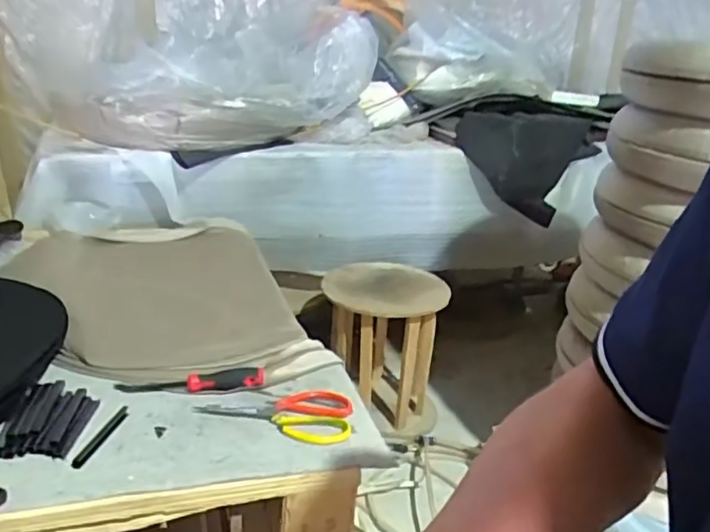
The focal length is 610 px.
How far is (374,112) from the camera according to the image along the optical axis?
5.208 ft

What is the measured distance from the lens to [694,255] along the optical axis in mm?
317

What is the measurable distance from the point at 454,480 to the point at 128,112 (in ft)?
3.73

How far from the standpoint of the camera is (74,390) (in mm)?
803

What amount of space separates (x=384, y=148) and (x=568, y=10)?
3.446 ft

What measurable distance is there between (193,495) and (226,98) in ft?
3.25

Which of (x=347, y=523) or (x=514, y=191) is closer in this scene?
(x=347, y=523)

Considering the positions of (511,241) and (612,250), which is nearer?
(612,250)

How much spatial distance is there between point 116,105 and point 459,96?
2.913 ft

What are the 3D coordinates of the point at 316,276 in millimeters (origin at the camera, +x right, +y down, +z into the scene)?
(-107, 31, 1711)

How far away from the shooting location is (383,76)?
1573 mm

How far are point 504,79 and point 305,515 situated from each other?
1334 millimetres

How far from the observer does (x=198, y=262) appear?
138.5 centimetres

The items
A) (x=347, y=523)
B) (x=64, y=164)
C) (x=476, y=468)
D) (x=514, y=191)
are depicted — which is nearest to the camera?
(x=476, y=468)

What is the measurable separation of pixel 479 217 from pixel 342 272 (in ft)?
1.50

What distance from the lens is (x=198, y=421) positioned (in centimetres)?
77.6

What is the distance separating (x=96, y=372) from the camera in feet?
2.82

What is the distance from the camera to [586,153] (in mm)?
1727

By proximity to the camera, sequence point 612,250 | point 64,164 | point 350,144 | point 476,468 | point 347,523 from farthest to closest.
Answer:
1. point 350,144
2. point 64,164
3. point 612,250
4. point 347,523
5. point 476,468

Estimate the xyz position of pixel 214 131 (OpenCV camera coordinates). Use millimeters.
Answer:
(-326, -312, 1416)

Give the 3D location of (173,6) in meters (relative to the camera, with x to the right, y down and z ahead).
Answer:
(-0.512, -0.733, 1.726)

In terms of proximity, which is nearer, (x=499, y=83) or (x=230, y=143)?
(x=230, y=143)

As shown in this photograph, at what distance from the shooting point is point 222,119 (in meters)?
1.41
